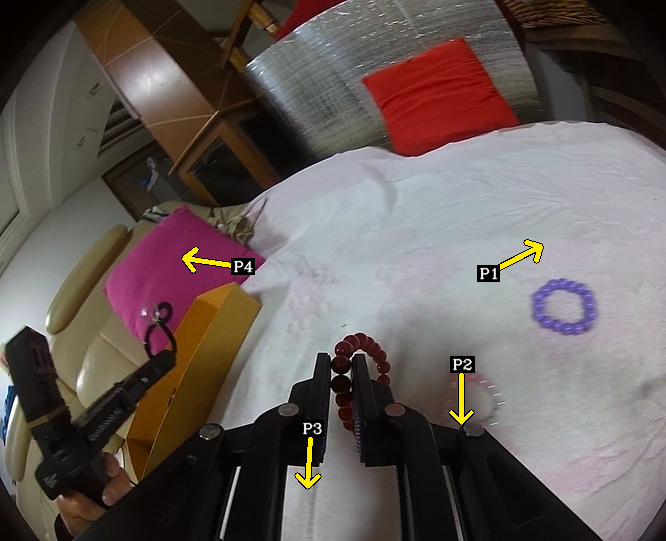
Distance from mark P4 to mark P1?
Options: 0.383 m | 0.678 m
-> 0.678 m
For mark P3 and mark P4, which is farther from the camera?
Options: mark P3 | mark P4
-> mark P4
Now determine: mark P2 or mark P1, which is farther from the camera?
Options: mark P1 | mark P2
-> mark P1
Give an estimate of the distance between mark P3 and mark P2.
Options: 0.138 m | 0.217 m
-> 0.138 m
